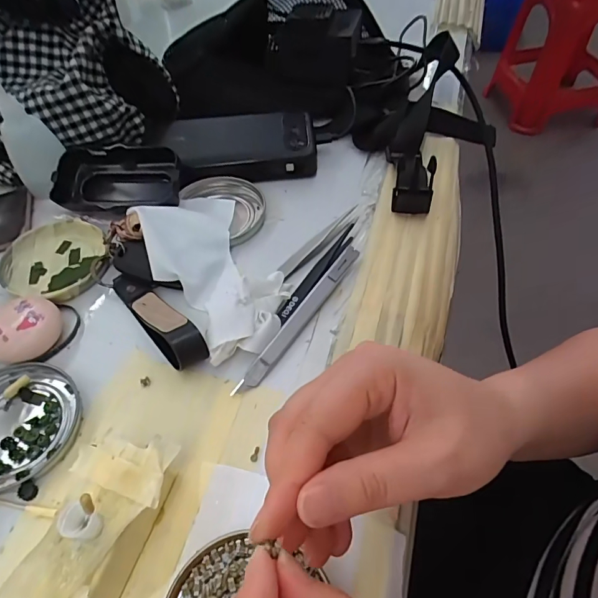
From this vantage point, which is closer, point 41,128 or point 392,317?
point 392,317

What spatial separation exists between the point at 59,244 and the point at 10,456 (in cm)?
17.6

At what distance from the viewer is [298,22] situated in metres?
0.44

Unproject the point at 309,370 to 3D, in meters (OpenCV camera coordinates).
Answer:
(0.007, 0.047, 0.279)

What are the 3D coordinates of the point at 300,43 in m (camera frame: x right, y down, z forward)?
(0.002, -0.259, 0.456)

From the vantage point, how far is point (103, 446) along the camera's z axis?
216 millimetres

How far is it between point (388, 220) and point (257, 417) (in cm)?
18.7

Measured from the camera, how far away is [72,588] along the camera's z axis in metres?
0.17

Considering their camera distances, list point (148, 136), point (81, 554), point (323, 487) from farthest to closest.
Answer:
point (148, 136) > point (81, 554) > point (323, 487)

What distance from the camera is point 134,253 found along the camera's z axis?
0.32 meters

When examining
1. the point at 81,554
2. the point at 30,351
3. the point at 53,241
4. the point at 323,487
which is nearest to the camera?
the point at 323,487

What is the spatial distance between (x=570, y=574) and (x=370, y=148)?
365 mm

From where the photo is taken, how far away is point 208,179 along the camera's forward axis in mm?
385

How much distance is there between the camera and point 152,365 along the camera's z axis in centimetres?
28.1

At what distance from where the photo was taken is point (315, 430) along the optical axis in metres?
0.16

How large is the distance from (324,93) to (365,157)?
0.08 meters

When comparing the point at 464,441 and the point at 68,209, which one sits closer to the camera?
the point at 464,441

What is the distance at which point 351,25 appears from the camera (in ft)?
1.45

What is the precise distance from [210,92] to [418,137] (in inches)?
8.26

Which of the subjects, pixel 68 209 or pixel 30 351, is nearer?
pixel 30 351

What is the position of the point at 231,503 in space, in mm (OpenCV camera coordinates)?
(-36, 110, 226)

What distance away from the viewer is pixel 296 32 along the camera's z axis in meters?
0.45

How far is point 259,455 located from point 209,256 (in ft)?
0.51
